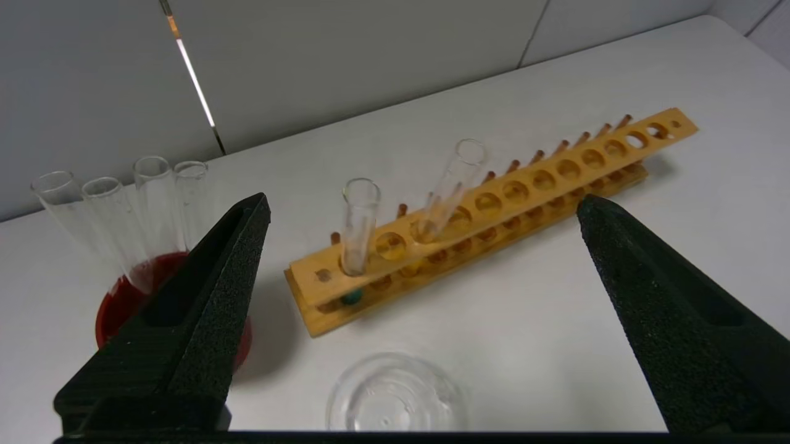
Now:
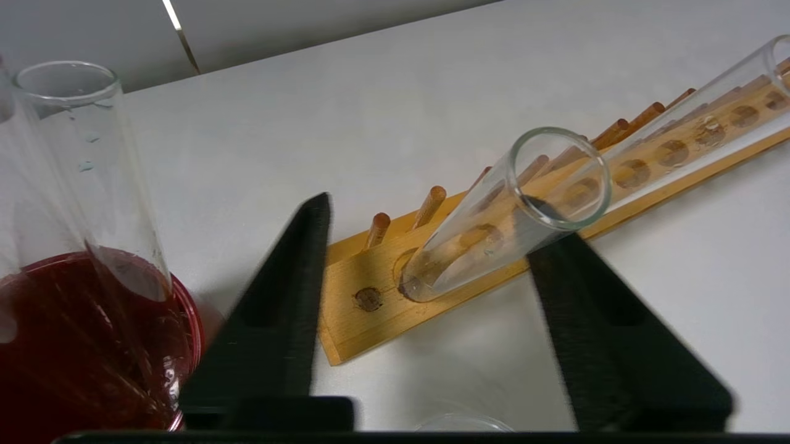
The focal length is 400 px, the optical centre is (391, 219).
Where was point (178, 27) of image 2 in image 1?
[212, 125]
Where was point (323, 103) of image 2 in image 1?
[308, 170]
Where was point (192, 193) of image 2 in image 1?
hidden
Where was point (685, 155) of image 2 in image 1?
[522, 191]
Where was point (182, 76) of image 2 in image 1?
[213, 157]
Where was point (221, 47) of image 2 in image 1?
[240, 136]
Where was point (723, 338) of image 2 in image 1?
[586, 316]
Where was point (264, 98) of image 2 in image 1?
[268, 168]
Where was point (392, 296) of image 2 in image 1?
[337, 274]
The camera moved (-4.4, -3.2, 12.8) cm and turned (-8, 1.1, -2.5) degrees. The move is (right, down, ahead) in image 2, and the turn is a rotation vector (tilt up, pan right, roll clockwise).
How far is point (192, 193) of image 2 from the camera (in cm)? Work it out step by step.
Match in image 1: hidden, so can't triangulate
Depth: about 25.3 cm
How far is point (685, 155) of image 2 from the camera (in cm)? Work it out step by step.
Match in image 1: (522, 191)
Lens distortion: small
Without the rotation = (522, 191) rotated by (8, -1.1, 2.5) degrees = (518, 140)
Disparity in x = 518 - 685 = -167 px
Pixels from centre = 518 - 391 = 127 px
Depth = (focal length * move right - pixels from centre * move ahead) / disparity = (400 * (-4.4) - 127 * 12.8) / (-167) = (-1760 - 1625.6) / (-167) = -3385.6 / (-167) = 20.3 cm
